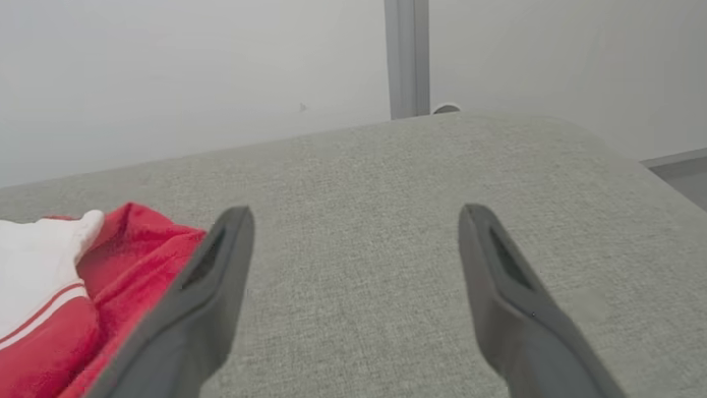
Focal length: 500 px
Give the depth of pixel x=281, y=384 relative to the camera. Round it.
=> 8 inches.
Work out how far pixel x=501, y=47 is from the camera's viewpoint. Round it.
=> 24 inches.
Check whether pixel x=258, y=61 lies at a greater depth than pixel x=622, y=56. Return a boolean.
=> False
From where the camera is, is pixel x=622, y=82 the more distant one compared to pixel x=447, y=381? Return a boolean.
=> True
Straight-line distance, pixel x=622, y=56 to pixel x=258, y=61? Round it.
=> 19 inches.
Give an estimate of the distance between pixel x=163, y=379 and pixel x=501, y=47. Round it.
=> 24 inches.
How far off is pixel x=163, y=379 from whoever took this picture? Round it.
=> 3 inches.
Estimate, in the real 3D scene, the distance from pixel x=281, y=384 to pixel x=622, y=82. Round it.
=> 25 inches.
